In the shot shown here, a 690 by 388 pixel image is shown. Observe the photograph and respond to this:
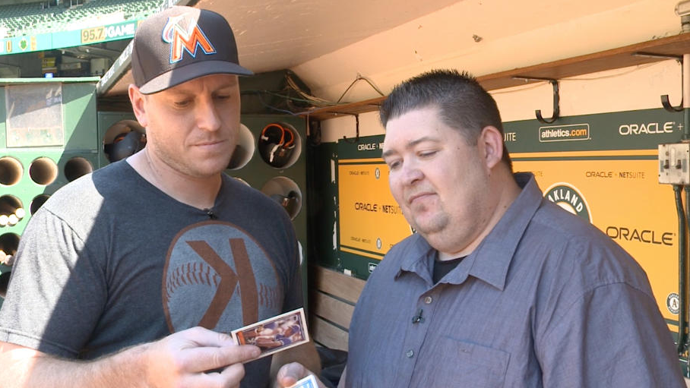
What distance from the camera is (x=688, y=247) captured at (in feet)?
8.64

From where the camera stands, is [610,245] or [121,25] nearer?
[610,245]

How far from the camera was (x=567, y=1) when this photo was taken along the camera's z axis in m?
2.92

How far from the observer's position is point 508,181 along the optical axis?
1744 mm

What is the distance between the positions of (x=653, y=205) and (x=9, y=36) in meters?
18.3

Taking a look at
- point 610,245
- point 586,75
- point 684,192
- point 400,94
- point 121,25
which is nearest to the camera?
point 610,245

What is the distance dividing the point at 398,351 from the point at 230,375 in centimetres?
44

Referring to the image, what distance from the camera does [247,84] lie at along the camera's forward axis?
5.41 metres

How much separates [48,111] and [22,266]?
11.6 feet

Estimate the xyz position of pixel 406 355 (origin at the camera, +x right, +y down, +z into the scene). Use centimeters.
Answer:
(14, 38, 165)

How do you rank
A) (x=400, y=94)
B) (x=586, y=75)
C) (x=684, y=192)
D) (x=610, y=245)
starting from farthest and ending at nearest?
(x=586, y=75), (x=684, y=192), (x=400, y=94), (x=610, y=245)

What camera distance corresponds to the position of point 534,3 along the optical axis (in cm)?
304

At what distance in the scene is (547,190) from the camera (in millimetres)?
3377

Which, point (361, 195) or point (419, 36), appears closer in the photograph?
point (419, 36)

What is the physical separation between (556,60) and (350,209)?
2.49 m

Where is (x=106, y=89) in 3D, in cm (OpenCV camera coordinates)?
(-160, -70, 471)

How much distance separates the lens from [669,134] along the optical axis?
2723 mm

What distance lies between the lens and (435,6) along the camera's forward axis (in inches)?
135

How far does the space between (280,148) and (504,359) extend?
396cm

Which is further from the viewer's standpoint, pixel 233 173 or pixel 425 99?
pixel 233 173

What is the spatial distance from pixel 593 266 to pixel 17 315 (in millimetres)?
1281

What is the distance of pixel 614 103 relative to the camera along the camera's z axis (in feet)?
9.77

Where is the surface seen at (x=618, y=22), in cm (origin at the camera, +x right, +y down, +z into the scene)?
(110, -69, 283)
